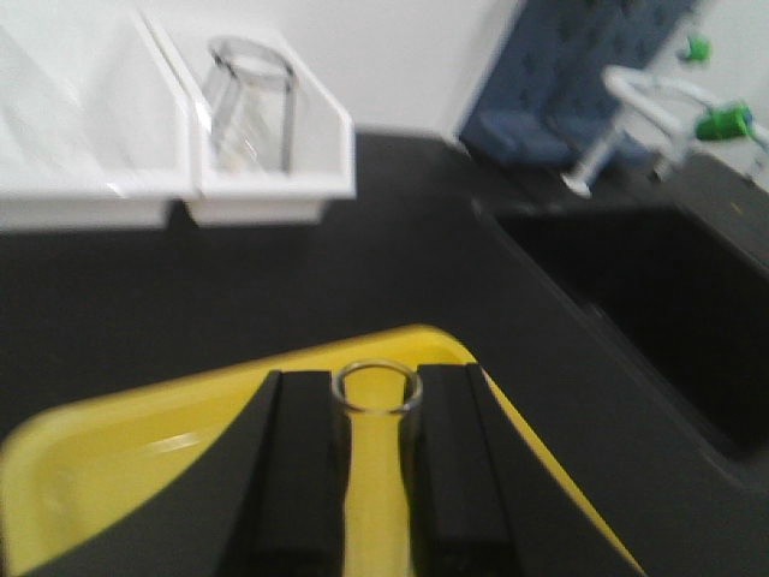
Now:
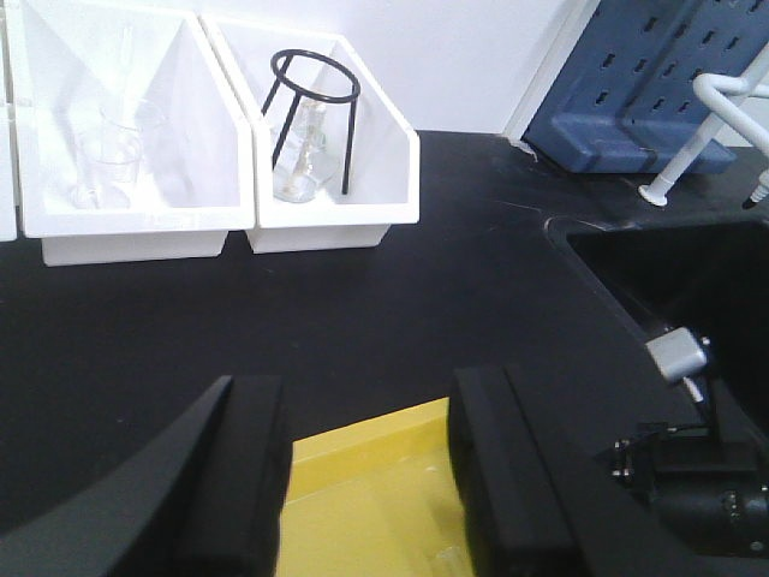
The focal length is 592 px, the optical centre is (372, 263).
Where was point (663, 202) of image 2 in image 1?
[586, 191]
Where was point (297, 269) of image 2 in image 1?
[239, 239]
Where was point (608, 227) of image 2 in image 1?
[533, 210]
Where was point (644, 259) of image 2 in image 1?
[572, 243]
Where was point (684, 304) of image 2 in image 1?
[614, 291]
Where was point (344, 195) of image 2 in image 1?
[283, 171]
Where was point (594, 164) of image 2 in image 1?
[519, 155]
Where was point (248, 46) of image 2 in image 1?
[187, 37]
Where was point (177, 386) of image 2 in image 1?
[122, 336]
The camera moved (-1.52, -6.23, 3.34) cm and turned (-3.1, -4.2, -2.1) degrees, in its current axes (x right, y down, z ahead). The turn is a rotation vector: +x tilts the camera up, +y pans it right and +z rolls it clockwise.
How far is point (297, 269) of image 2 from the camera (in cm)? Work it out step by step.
Same point in image 1: (239, 239)
Lens distortion: small
Without the rotation = (239, 239) rotated by (3.1, 4.2, 2.1) degrees = (285, 203)
Disparity in y = 203 - 269 = -66 px
Pixels from centre = 203 - 263 = -60 px
Depth = (focal length * move down - pixels from centre * move ahead) / disparity = (592 * (-6.23) - (-60) * 3.34) / (-66) = (-3688.16 - (-200.4)) / (-66) = -3487.76 / (-66) = 52.8 cm
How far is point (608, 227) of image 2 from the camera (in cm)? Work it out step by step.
Same point in image 1: (533, 210)
Lens distortion: small
Without the rotation = (533, 210) rotated by (3.1, 4.2, 2.1) degrees = (584, 183)
Disparity in y = 183 - 227 = -44 px
Pixels from centre = 183 - 263 = -80 px
Depth = (focal length * move down - pixels from centre * move ahead) / disparity = (592 * (-6.23) - (-80) * 3.34) / (-44) = (-3688.16 - (-267.2)) / (-44) = -3420.96 / (-44) = 77.7 cm
